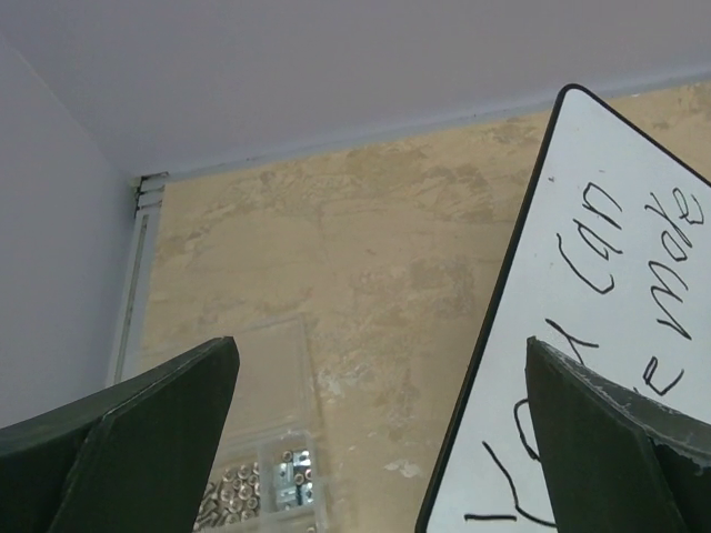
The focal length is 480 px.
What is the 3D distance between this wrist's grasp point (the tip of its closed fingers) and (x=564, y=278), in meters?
0.248

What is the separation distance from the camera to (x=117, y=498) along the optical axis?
90 millimetres

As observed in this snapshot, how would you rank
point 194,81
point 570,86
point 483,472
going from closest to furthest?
point 483,472 < point 570,86 < point 194,81

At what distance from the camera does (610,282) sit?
35.9 centimetres

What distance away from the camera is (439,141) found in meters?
0.670

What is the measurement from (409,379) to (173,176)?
1.579 feet

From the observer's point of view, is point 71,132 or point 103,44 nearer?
point 103,44

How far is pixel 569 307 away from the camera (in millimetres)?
338

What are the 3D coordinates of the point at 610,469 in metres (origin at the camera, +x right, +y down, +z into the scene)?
(0.046, 0.036, 0.081)

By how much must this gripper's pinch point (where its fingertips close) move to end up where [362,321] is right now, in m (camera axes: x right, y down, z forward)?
(0.002, 0.036, 0.389)

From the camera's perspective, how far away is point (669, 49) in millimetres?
636

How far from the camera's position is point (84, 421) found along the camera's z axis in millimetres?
87

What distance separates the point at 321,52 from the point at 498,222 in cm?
30.9

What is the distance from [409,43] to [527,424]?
49.8 cm

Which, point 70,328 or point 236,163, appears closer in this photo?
point 70,328

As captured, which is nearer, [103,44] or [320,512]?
[320,512]

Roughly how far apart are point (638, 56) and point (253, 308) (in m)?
0.631

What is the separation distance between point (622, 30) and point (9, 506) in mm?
762

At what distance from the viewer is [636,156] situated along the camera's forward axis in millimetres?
420

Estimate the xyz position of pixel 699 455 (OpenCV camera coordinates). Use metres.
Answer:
(0.046, 0.026, 0.059)

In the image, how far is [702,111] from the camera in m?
0.612

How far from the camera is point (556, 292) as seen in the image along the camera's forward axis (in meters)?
0.338

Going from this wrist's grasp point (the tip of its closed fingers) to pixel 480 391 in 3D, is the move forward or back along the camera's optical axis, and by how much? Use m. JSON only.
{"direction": "forward", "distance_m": 0.145}

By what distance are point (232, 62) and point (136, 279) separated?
302mm

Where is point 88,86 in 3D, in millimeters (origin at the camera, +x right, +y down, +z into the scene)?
(-330, -225, 627)

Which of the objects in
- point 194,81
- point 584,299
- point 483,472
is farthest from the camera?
point 194,81

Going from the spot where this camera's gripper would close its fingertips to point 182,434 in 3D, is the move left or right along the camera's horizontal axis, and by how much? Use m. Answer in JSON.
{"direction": "left", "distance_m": 0.047}
